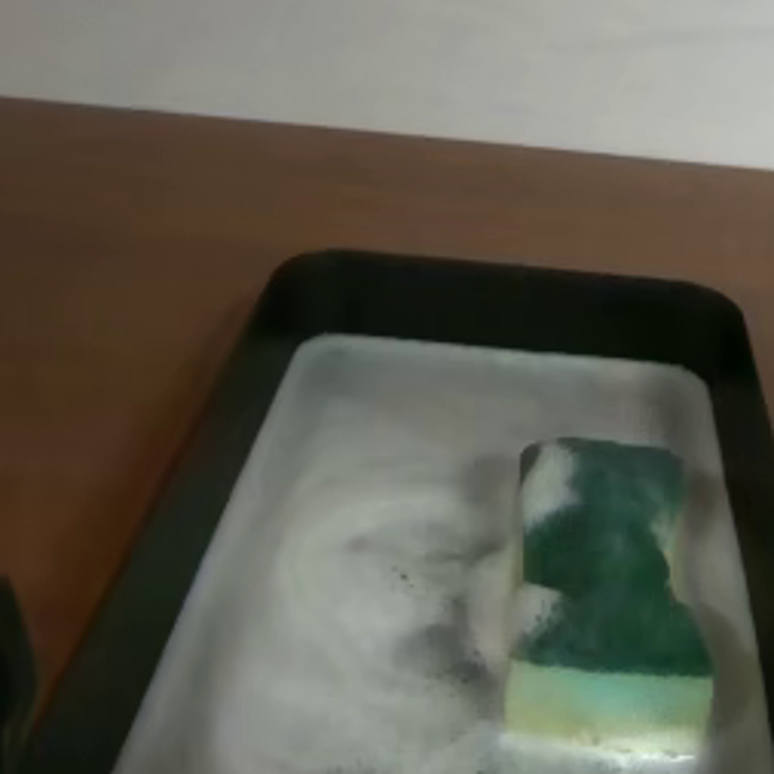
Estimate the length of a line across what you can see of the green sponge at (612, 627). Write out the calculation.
Actual span: about 9.3 cm
Edges: (605, 746), (625, 444)
Span in pixels = sqrt((625 - 605)^2 + (746 - 444)^2) = 303 px
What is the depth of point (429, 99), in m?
0.617
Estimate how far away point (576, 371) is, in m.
0.414
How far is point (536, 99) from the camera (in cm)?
61.2
